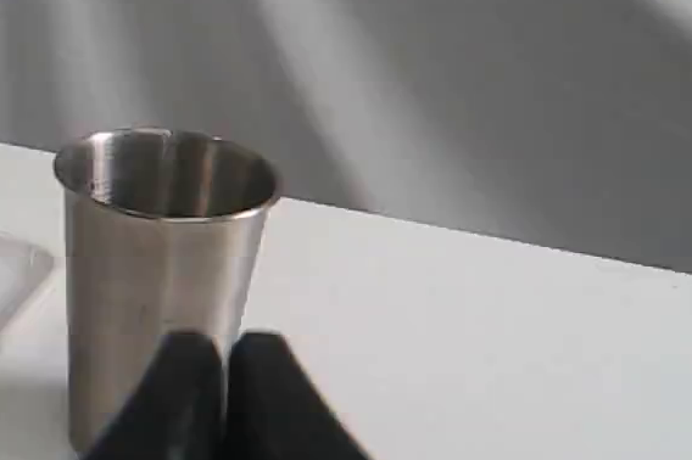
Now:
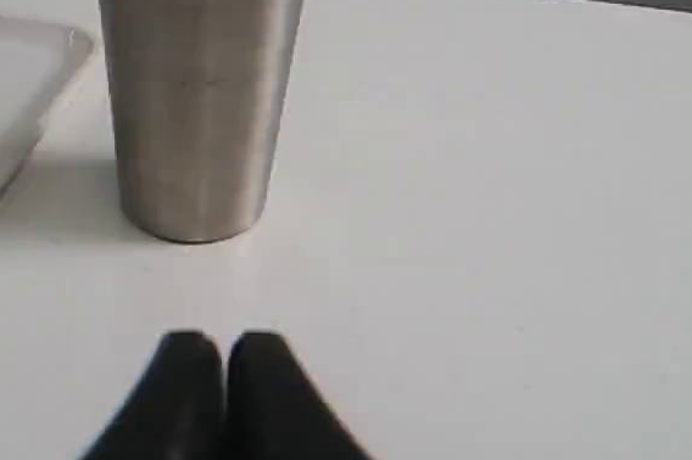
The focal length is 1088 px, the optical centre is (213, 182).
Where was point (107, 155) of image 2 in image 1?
[59, 381]
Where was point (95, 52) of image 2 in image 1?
[56, 273]
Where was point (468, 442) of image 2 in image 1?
out of view
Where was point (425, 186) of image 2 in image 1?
[371, 427]
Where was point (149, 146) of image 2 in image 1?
[102, 378]
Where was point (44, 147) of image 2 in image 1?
out of view
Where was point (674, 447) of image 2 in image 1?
out of view
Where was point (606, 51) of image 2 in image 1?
[547, 297]
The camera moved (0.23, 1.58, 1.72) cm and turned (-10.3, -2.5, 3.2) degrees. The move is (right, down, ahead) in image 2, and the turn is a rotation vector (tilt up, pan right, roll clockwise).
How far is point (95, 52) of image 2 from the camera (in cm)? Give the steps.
In image 1: (56, 273)
Lens distortion: small
Corrected for the turn = (56, 273) rotated by (10.3, 2.5, -3.2) degrees = (104, 84)
Parallax in y = 84 - 52 = 32 px
Pixels from centre = 84 - 182 = -98 px
Depth = (focal length × move down - pixels from centre × move ahead) / parallax = (1088 × 1.58 - (-98) × 1.72) / 32 = (1719.04 - (-168.56)) / 32 = 1887.6 / 32 = 59.0 cm
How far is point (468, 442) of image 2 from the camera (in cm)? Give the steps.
In image 1: out of view, so can't triangulate
Estimated depth ≈ 37.3 cm
